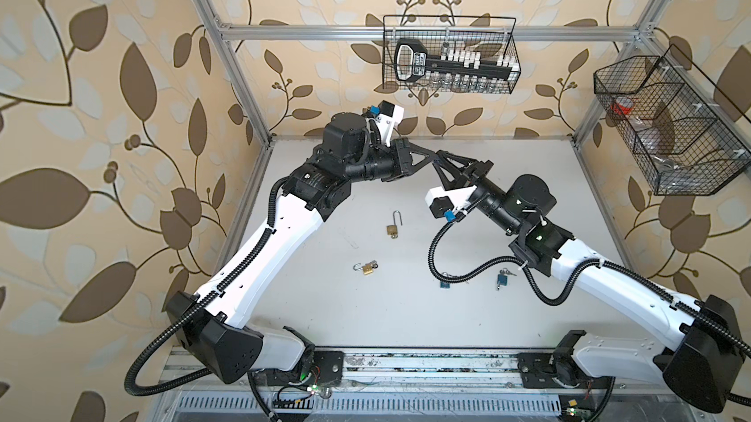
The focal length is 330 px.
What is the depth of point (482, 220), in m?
0.62
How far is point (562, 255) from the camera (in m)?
0.53
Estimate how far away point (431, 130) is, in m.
1.25
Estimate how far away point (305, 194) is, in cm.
49.2
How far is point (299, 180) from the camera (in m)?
0.50
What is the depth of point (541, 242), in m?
0.55
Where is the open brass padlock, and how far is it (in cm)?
(392, 230), 98.4 cm
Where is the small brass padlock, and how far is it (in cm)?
(367, 268), 90.6 cm
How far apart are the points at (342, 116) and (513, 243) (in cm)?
36.4
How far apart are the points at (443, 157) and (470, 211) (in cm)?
12.9
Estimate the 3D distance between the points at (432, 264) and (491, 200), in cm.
15.9
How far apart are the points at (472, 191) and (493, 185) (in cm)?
4.7
